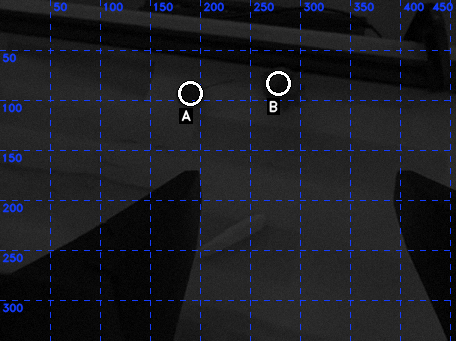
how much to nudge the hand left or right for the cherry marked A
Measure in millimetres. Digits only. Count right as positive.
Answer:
-84
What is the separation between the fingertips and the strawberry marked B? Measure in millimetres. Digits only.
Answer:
239
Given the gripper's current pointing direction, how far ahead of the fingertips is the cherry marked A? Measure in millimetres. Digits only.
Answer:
254
